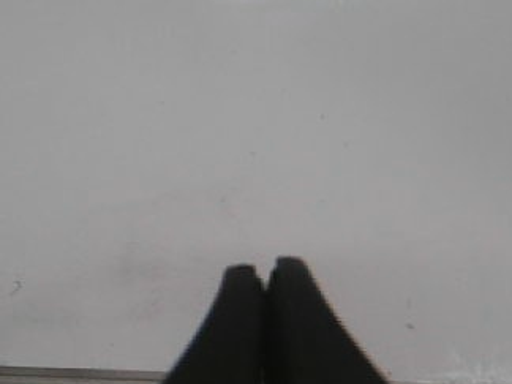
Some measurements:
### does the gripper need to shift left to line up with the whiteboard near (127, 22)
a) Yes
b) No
a

